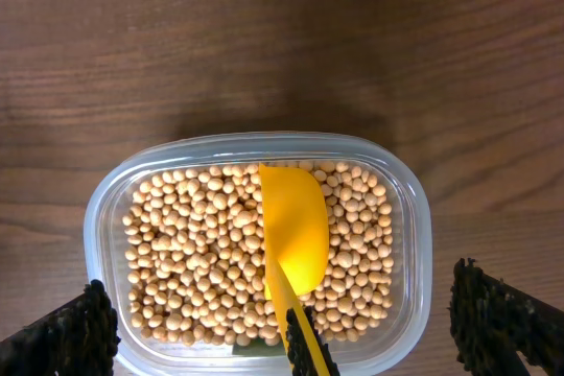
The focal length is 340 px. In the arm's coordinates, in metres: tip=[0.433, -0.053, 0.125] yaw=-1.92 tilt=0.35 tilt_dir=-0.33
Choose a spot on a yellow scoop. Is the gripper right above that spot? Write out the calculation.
Yellow scoop: at (294, 204)
Where the gripper would land: (272, 264)
Error right in the image ≈ 0.009 m
Error up in the image ≈ 0.022 m
Image right, in the arm's axes = (cos(yaw), sin(yaw)) = (cos(-1.92), sin(-1.92)) = (-0.342, -0.940)
Image up, in the arm's axes = (-sin(yaw), cos(yaw)) = (0.940, -0.342)
Move = error right × image right + error up × image up = 0.009 × (-0.342, -0.940) + 0.022 × (0.940, -0.342) = (0.018, -0.016) m
Goal = tip + move = (0.433, -0.053) + (0.018, -0.016) = (0.451, -0.069) m
Length of the move = √(0.018² + (-0.016)²) = 0.024 m
Lined up (within 0.02 m)? 0.024 ≥ 0.02, so no
